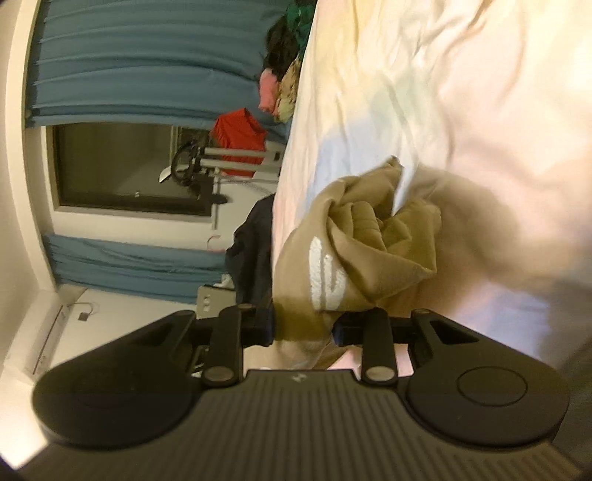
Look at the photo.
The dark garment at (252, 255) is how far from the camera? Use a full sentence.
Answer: The z-distance from the camera to the dark garment at (252, 255) is 76 cm.
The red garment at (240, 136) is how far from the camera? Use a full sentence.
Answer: The z-distance from the camera to the red garment at (240, 136) is 129 cm.
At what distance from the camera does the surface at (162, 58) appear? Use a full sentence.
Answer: The estimated depth of the surface at (162, 58) from the camera is 122 cm.
